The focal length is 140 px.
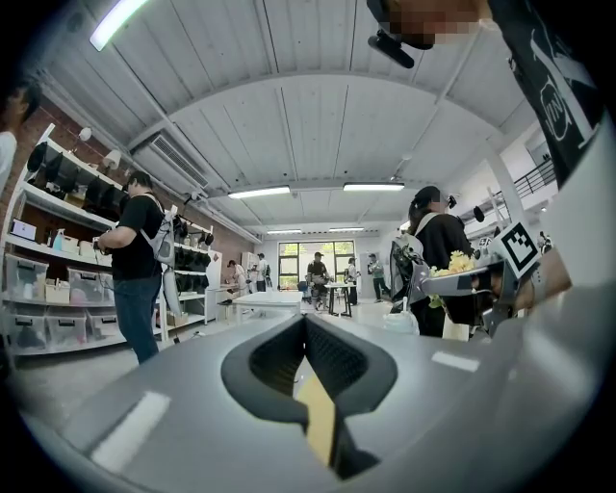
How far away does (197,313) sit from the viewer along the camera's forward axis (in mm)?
2336

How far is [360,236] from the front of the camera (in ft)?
17.410

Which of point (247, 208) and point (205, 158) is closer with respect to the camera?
point (205, 158)

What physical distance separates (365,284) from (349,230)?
7.095 ft

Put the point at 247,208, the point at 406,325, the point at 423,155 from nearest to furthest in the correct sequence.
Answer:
1. the point at 406,325
2. the point at 423,155
3. the point at 247,208

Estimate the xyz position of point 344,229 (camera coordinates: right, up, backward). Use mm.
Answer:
(1453, 503, -5043)

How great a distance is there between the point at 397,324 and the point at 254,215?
14.806 feet

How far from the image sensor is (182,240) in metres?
2.028

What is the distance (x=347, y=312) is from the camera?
3500mm

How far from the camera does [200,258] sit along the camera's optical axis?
2.384 metres

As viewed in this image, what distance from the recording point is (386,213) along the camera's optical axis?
4.437 meters

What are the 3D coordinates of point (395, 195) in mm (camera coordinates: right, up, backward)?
(2437, 1271, -3374)

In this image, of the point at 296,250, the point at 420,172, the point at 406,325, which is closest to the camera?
the point at 406,325

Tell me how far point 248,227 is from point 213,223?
1.479 meters

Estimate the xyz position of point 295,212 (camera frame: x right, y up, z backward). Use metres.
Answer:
(-0.230, 0.975, -4.423)

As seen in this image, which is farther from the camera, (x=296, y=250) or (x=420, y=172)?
(x=296, y=250)

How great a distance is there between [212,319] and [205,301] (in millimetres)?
447

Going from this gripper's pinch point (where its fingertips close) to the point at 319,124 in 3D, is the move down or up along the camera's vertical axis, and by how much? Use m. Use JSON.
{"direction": "up", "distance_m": 1.683}

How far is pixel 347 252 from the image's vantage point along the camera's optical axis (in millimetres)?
5219

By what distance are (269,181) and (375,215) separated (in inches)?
140.16

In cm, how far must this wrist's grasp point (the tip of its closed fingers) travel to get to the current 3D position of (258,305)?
126.6

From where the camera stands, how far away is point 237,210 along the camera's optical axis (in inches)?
160.98

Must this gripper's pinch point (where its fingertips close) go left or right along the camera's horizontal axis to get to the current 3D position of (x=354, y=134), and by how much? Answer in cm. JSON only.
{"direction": "right", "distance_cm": 74.7}

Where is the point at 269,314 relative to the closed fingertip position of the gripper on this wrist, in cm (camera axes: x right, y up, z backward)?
(-37.6, -73.0, -137.7)

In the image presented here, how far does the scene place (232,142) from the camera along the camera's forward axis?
1.847m

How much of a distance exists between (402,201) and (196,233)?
5.198 metres

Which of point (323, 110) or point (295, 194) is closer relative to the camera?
point (323, 110)
